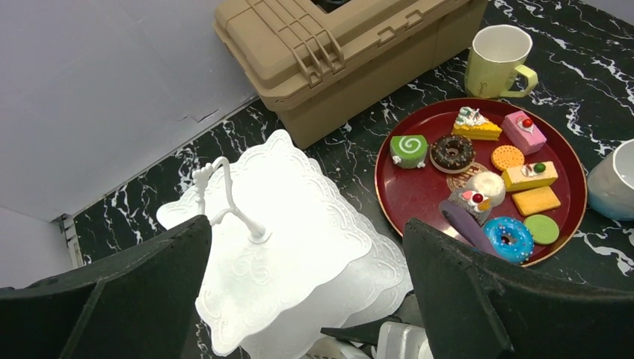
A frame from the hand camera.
A person facing the same way as the camera: which side of the white mug near 611,177 is the chocolate donut near 452,152 on for them, right or left?
left
For the slowest grab of the cream-yellow mug near 502,43, should the gripper parked at the right or left edge of the picture be used?
left
Viewing this photo upside down, on which side of the white mug near 611,177 does the chocolate donut near 452,152 appear: right or left?
right
With sorted(objs, key=lambda o: o.x), would the blue donut near 500,227 appear before or after a detection at the image's centre column?
after
